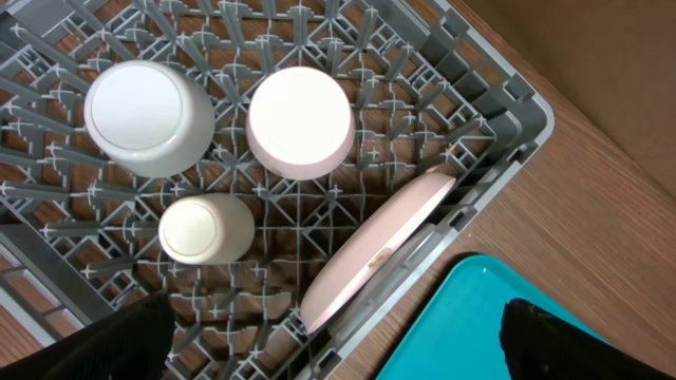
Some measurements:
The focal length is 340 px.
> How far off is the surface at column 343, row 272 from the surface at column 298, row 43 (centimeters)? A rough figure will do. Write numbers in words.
thirty-one centimetres
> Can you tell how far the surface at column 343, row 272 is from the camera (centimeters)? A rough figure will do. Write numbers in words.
twenty-three centimetres
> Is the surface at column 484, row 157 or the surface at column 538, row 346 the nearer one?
the surface at column 538, row 346
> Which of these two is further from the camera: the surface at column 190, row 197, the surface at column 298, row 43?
the surface at column 298, row 43
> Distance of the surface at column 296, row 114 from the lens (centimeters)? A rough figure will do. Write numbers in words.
thirty-three centimetres
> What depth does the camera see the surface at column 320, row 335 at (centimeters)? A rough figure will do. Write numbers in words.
thirty-nine centimetres
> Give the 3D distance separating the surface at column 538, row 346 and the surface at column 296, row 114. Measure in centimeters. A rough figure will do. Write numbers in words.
twenty-nine centimetres
